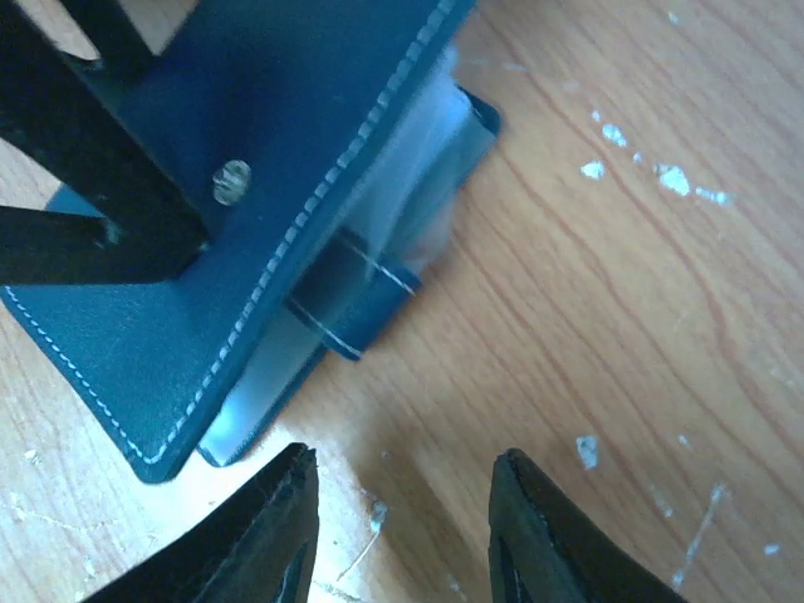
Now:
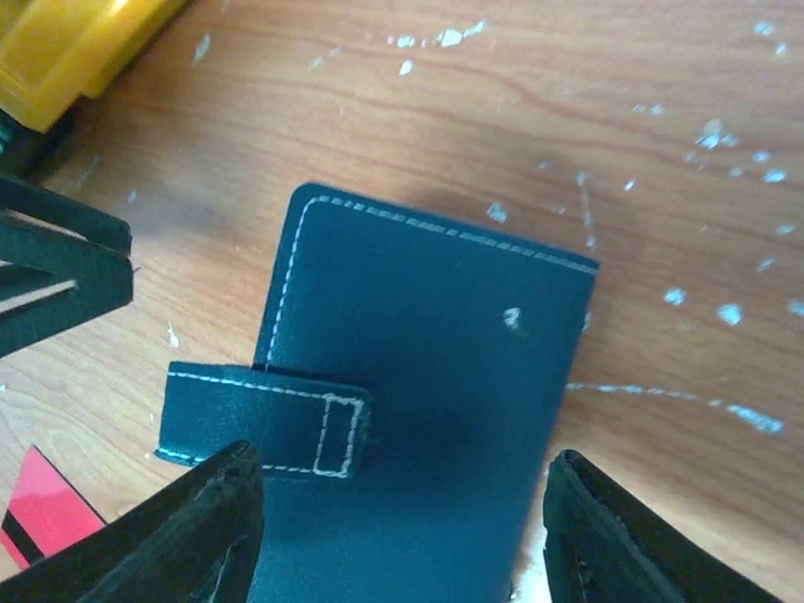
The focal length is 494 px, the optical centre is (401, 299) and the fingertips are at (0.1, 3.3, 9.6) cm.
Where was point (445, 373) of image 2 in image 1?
out of view
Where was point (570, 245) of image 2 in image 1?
[652, 565]
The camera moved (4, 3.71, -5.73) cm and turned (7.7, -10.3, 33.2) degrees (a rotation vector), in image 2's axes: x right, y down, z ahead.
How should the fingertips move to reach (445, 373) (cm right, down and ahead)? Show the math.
Match in image 1: out of view, so can't triangulate
Estimated depth: about 11.4 cm
Right of the camera = (x - centre x) * depth / focal length = (445 - 401) * 11.4 / 494 = 1.0 cm
Down from the camera = (y - centre y) * depth / focal length = (373 - 299) * 11.4 / 494 = 1.7 cm
From the fingertips = (right, down, depth) - fingertips = (1.0, 1.7, 11.4) - (0.1, 3.3, 9.6) = (0.9, -1.6, 1.8) cm
Would the fingertips close on that exact spot? no
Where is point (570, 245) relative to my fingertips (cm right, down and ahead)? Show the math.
Match in image 1: (652, 565)
Lens distortion: small
Corrected for the turn = (652, 565) rotated by (-7.7, 10.3, -33.2) degrees = (953, 445)
Shift in x = 953 - 570 = 383 px
Pixels from centre = 953 - 401 = 552 px
Depth = (focal length * move right - pixels from centre * move ahead) / shift = (494 * 4 - 552 * (-5.73)) / 383 = (1976 - (-3162.96)) / 383 = 5138.96 / 383 = 13.4 cm
Right of the camera = (x - centre x) * depth / focal length = (570 - 401) * 13.4 / 494 = 4.6 cm
Down from the camera = (y - centre y) * depth / focal length = (245 - 299) * 13.4 / 494 = -1.5 cm
From the fingertips = (right, down, depth) - fingertips = (4.6, -1.5, 13.4) - (0.1, 3.3, 9.6) = (4.5, -4.8, 3.8) cm
Would the fingertips close on that exact spot? no
